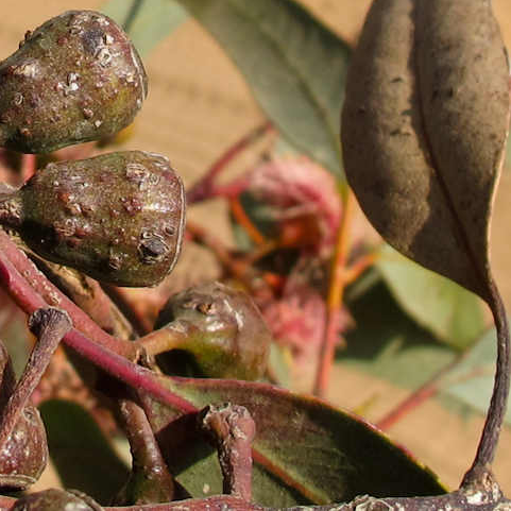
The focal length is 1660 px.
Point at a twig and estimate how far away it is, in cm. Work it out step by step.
Pixel: (335, 299)
Opposite edges: (320, 394), (350, 190)
Span in pixels = √((350 − 320)² + (394 − 190)²) = 206 px
Physical span ≈ 2.7 cm
Distance from the camera = focal length × physical span / span in pixels = 1660 × 2.7 / 206 = 21.8 cm
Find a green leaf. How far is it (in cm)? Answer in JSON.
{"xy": [235, 21], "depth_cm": 19.6}
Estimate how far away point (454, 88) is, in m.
0.15
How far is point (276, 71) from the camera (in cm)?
19.9
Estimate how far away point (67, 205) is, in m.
0.12
